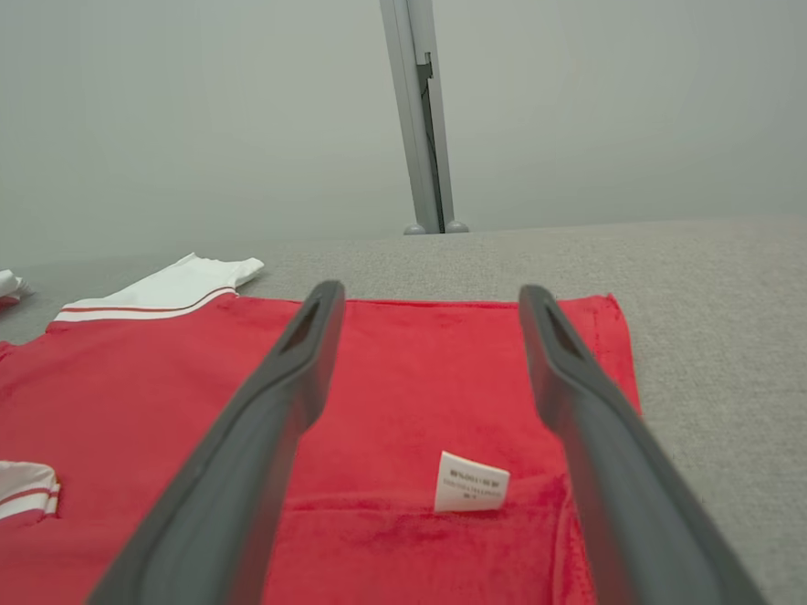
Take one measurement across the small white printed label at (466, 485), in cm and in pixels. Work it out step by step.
Actual size ≈ 2.6 cm
Edge pixels: (438, 481), (505, 491)
Size in the image = √((505 - 438)² + (491 - 481)²) = 68 px
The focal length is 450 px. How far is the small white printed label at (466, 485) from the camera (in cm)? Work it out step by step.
Depth = focal length × actual size / size in the image = 450 × 2.6 / 68 = 17.2 cm
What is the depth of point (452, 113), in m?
0.652
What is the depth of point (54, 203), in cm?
82.2
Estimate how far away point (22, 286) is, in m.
0.426
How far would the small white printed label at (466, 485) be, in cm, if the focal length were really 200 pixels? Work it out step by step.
Depth = focal length × actual size / size in the image = 200 × 2.6 / 68 = 7.6 cm
